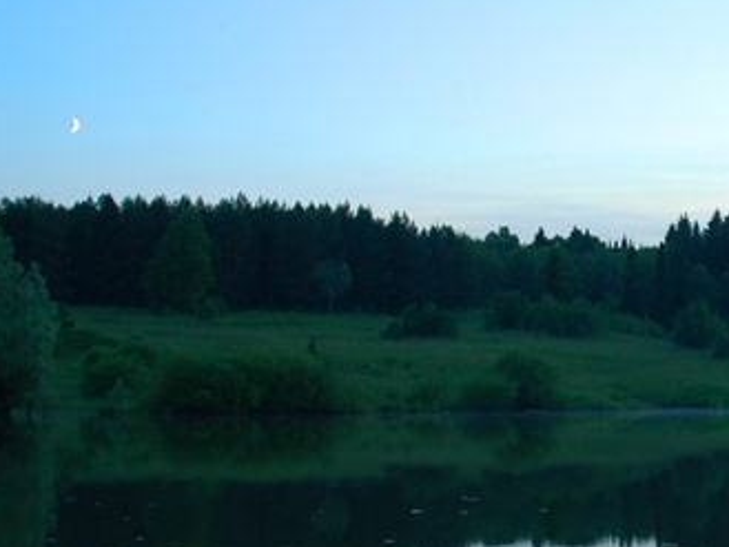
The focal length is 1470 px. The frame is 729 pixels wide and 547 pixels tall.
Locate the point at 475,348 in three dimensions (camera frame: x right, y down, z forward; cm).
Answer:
(571, 391, 7565)

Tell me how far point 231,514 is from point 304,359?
1360 inches

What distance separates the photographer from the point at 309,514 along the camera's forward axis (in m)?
23.7

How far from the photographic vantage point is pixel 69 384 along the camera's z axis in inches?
2475

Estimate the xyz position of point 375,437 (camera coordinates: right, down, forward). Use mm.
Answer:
(354, 5075, 45412)

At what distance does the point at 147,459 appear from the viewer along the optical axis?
3521 centimetres

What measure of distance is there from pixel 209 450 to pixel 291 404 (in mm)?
18822

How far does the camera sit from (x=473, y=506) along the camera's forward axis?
25.1 metres

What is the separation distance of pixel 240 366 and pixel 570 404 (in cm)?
1622

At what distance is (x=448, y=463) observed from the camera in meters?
34.7

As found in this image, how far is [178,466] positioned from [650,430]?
2401 cm

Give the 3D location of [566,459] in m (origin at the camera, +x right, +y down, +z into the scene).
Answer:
(5.03, 4.67, 36.37)

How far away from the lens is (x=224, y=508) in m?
24.6

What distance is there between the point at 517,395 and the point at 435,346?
40.3 ft

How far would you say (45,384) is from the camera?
53.7 metres

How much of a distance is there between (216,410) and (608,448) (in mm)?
20690

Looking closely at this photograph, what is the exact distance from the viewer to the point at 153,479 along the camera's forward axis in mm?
29611

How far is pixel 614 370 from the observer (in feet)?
244
